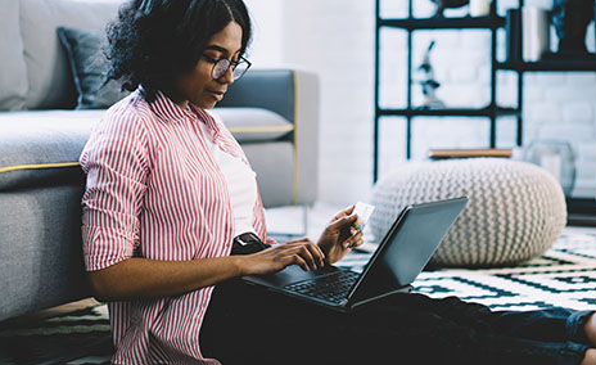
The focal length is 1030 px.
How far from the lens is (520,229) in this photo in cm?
286

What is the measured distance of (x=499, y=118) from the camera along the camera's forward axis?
4.56m

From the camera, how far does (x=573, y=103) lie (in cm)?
445

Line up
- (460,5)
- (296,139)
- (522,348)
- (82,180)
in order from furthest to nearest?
(460,5) → (296,139) → (82,180) → (522,348)

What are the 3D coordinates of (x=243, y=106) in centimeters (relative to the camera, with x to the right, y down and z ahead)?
(-19, -26, 352)

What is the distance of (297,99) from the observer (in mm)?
3498

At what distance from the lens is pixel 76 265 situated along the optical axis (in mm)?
1849

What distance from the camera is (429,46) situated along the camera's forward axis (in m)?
4.26

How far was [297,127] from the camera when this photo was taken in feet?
11.5

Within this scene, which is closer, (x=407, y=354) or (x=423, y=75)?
(x=407, y=354)

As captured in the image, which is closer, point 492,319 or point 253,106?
point 492,319

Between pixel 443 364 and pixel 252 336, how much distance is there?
322 mm

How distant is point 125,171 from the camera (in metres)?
1.69

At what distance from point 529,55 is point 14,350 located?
2.69m

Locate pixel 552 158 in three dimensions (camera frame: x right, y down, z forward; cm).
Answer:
(102, -10, 411)

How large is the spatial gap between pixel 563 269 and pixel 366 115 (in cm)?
206

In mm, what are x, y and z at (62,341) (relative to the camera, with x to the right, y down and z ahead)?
(-477, 321, 2096)

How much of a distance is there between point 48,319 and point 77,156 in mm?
593

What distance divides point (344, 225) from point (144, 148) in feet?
1.25

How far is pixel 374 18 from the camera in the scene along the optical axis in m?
4.79

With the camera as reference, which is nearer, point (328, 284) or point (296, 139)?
point (328, 284)

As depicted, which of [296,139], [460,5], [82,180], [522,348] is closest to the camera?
[522,348]

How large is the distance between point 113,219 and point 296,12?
3334mm
